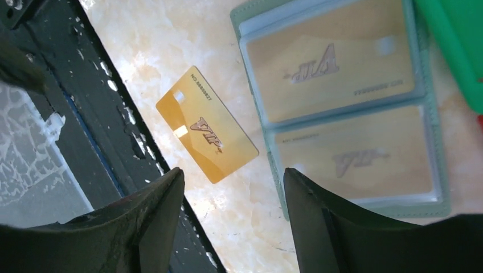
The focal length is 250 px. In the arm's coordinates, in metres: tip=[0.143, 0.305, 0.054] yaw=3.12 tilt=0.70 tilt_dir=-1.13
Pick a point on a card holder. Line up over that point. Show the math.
Card holder: pixel (329, 108)
Going straight down, the gripper lands at: (256, 151)
Gap right in the image ≈ 0.050 m
Gap up in the image ≈ 0.037 m
Image right, in the arm's axes = (cos(yaw), sin(yaw)) = (cos(3.12), sin(3.12)) = (-1.000, 0.022)
Image up, in the arm's axes = (-sin(yaw), cos(yaw)) = (-0.022, -1.000)
Move = gap right × image right + gap up × image up = 0.050 × (-1.000, 0.022) + 0.037 × (-0.022, -1.000) = (-0.051, -0.036) m
Goal = tip + move = (0.143, 0.305) + (-0.051, -0.036) = (0.092, 0.269) m
Distance to move = √((-0.051)² + (-0.036)²) = 0.062 m
Lined up before the move (within 0.02 m)? 0.062 ≥ 0.02, so no
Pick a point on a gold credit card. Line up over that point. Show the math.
Gold credit card: pixel (331, 63)
Going straight down, the gripper lands at: (256, 151)
Gap right in the image ≈ 0.049 m
Gap up in the image ≈ 0.064 m
Image right, in the arm's axes = (cos(yaw), sin(yaw)) = (cos(3.12), sin(3.12)) = (-1.000, 0.022)
Image up, in the arm's axes = (-sin(yaw), cos(yaw)) = (-0.022, -1.000)
Move = gap right × image right + gap up × image up = 0.049 × (-1.000, 0.022) + 0.064 × (-0.022, -1.000) = (-0.050, -0.063) m
Goal = tip + move = (0.143, 0.305) + (-0.050, -0.063) = (0.093, 0.242) m
Distance to move = √((-0.050)² + (-0.063)²) = 0.080 m
Lined up before the move (within 0.02 m)? 0.080 ≥ 0.02, so no
